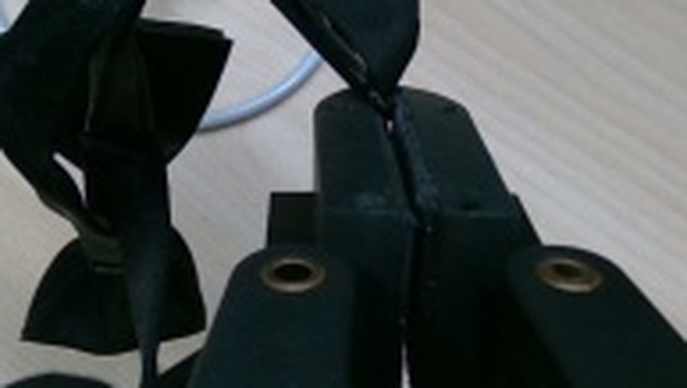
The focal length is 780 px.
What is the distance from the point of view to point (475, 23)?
0.309 metres

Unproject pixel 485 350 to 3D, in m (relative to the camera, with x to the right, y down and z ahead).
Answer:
(0.015, 0.016, 0.083)

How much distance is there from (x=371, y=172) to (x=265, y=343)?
29 millimetres

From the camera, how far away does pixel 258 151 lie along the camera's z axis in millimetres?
273

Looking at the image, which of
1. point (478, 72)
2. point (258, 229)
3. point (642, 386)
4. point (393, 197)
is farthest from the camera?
point (478, 72)

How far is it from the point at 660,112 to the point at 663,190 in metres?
0.033

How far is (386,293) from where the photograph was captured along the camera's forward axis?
0.082 m

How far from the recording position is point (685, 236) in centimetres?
29.8

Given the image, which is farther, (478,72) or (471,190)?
(478,72)

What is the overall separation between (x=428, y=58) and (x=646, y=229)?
4.05 inches

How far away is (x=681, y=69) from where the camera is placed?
321 mm

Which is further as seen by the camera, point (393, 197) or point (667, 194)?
point (667, 194)

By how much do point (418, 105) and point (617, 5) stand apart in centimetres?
25.0

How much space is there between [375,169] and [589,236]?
219mm

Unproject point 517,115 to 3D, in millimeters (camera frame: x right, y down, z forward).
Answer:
(67, -31, 300)

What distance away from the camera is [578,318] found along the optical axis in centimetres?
6.7

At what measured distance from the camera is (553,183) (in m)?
0.294

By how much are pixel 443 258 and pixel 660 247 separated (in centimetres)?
24.0

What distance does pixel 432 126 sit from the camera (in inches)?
3.85

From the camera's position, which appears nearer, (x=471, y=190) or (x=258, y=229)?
(x=471, y=190)

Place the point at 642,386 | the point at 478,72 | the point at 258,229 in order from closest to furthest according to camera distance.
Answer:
the point at 642,386 → the point at 258,229 → the point at 478,72

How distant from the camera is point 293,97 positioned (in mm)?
283

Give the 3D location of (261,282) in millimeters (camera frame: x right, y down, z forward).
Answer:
(-8, 8, 72)
